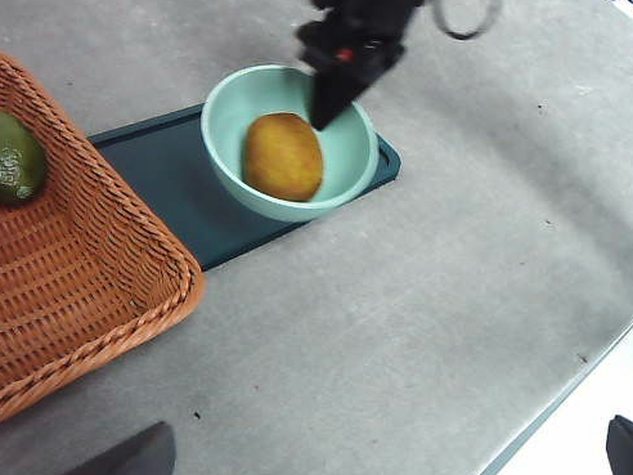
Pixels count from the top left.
### Current distance from fingertips to the yellow-brown fruit at pixel (282, 157)?
39.2 centimetres

